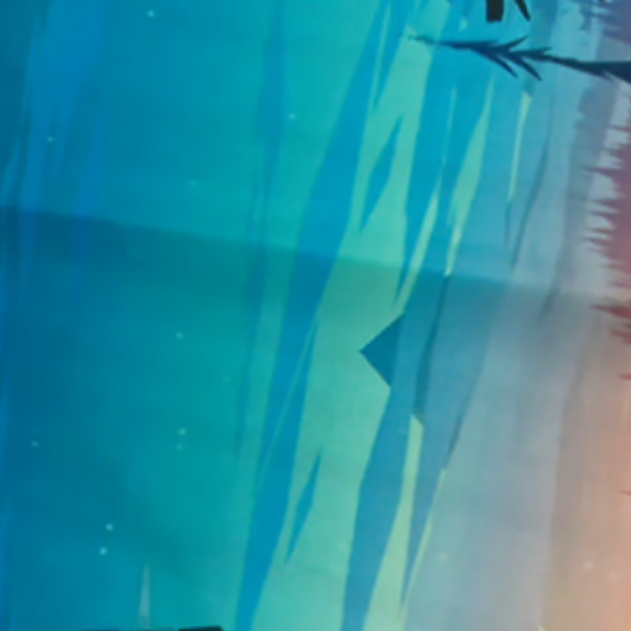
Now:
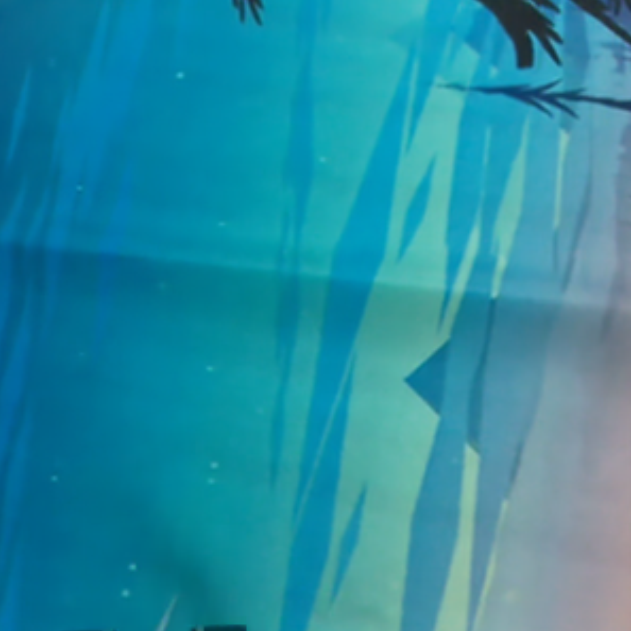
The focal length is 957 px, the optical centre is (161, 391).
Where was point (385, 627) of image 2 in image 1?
[332, 584]
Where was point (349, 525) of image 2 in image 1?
[304, 492]
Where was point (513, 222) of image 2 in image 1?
[470, 192]
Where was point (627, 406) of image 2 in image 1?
[559, 383]
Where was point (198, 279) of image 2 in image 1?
[169, 243]
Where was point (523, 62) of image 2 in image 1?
[493, 15]
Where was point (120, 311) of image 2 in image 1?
[93, 275]
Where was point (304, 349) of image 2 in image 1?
[269, 319]
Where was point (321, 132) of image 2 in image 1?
[291, 86]
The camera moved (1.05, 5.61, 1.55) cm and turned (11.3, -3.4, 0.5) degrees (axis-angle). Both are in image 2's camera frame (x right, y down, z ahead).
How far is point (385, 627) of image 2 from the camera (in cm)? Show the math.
In image 1: (332, 584)
Lens distortion: small
Corrected for the turn = (332, 584) rotated by (-11.3, 3.4, -0.5) degrees = (407, 794)
Disparity in y = 794 - 627 = 167 px
Pixels from centre = 794 - 391 = 403 px
Depth = (focal length * move down - pixels from centre * move ahead) / disparity = (957 * 5.61 - 403 * 1.55) / 167 = (5368.77 - 624.65) / 167 = 4744.12 / 167 = 28.4 cm
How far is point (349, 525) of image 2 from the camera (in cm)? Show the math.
In image 1: (304, 492)
Lens distortion: small
Corrected for the turn = (304, 492) rotated by (-11.3, 3.4, -0.5) degrees = (372, 690)
Disparity in y = 690 - 525 = 165 px
Pixels from centre = 690 - 391 = 299 px
Depth = (focal length * move down - pixels from centre * move ahead) / disparity = (957 * 5.61 - 299 * 1.55) / 165 = (5368.77 - 463.45) / 165 = 4905.32 / 165 = 29.7 cm
